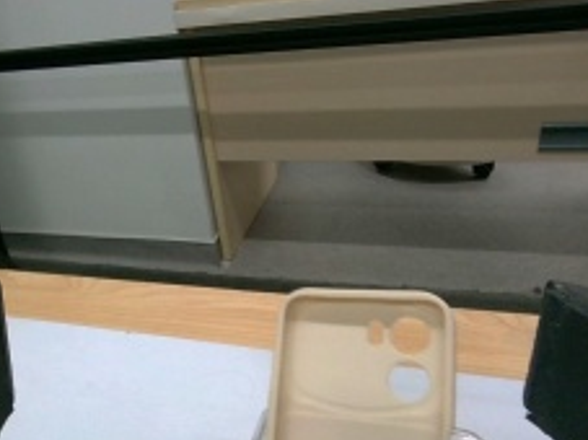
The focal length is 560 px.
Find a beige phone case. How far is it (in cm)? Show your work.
Location: (361, 415)
Edges: (270, 432), (446, 435)
Size in the image = √((446 − 270)² + (435 − 432)²) = 176 px
Actual size ≈ 7.7 cm
Distance from the camera = focal length × actual size / size in the image = 560 × 7.7 / 176 = 24.5 cm
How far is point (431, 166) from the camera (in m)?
2.05
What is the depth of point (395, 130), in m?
1.33
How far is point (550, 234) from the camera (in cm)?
157.9
